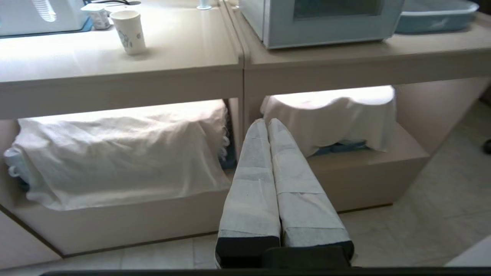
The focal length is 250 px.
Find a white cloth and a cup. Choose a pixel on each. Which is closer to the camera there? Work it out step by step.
White cloth: pixel (130, 155), depth ≈ 90.7 cm
Cup: pixel (127, 21), depth ≈ 60.2 cm
Depths: 60.2 < 90.7
Closer to the camera: cup
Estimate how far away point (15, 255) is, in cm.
103.5
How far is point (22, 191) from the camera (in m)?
0.912
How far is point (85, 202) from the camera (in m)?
0.909
